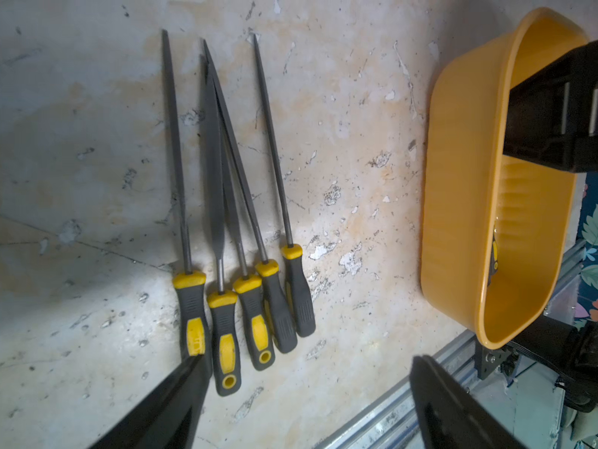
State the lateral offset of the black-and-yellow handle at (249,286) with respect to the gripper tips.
4.0cm left

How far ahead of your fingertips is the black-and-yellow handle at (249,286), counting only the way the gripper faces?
5.7cm

